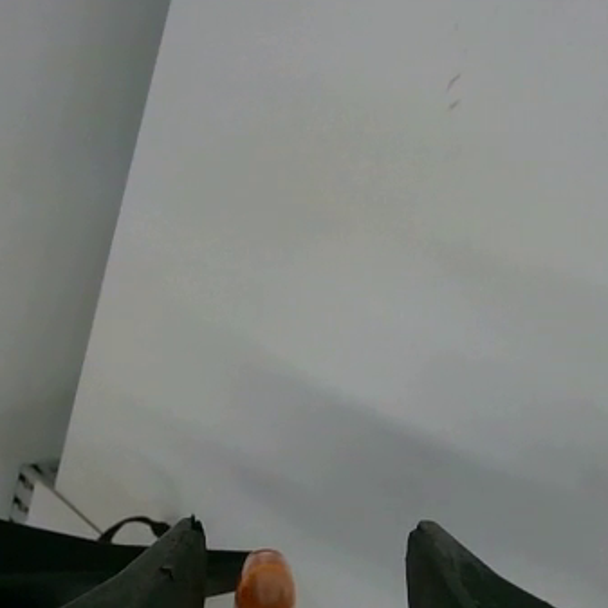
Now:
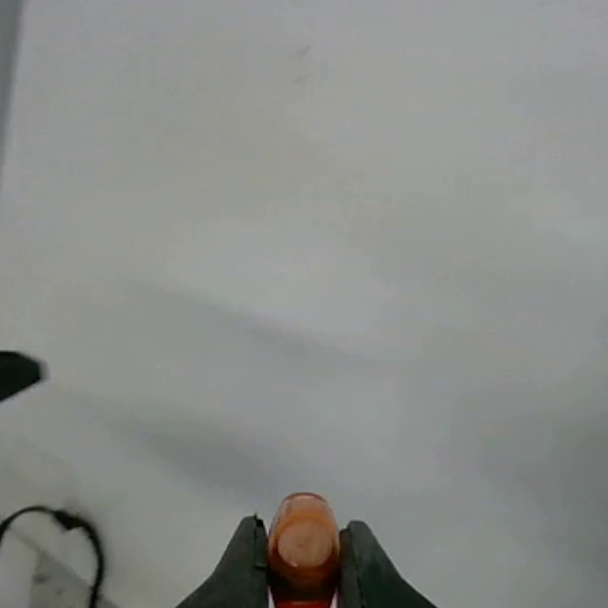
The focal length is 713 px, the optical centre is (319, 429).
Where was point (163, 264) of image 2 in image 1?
[287, 283]
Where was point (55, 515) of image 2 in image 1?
[153, 525]
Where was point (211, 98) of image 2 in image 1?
[353, 120]
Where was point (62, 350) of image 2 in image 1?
[174, 363]
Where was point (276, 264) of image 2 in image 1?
[410, 290]
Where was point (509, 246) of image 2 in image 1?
out of view
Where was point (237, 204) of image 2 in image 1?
[372, 228]
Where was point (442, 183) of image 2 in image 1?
[601, 217]
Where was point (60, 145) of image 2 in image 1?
[189, 160]
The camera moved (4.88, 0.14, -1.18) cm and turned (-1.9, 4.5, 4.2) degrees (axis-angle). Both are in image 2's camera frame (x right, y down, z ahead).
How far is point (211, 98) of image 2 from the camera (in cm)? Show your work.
In image 1: (353, 120)
Lens distortion: small
Corrected for the turn = (353, 120) rotated by (1.9, -4.5, -4.2) degrees = (273, 92)
Parallax in x = 273 - 211 = 62 px
Pixels from centre = 273 - 319 = -46 px
Depth = (focal length × move right - pixels from centre × move ahead) / parallax = (713 × 4.88 - (-46) × (-1.18)) / 62 = (3479.44 - 54.28) / 62 = 3425.16 / 62 = 55.2 cm
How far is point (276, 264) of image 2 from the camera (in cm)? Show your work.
In image 1: (410, 290)
Lens distortion: small
Corrected for the turn = (410, 290) rotated by (1.9, -4.5, -4.2) degrees = (343, 262)
Parallax in x = 343 - 276 = 67 px
Pixels from centre = 343 - 319 = 24 px
Depth = (focal length × move right - pixels from centre × move ahead) / parallax = (713 × 4.88 - 24 × (-1.18)) / 67 = (3479.44 - (-28.32)) / 67 = 3507.76 / 67 = 52.4 cm
